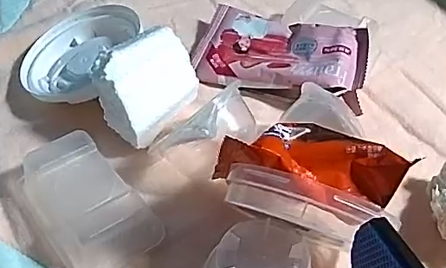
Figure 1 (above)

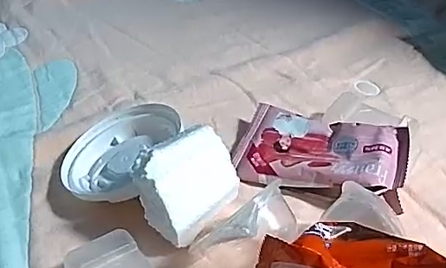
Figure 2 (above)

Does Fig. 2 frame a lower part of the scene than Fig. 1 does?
no
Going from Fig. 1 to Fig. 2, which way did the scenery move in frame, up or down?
down
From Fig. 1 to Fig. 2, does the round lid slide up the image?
no
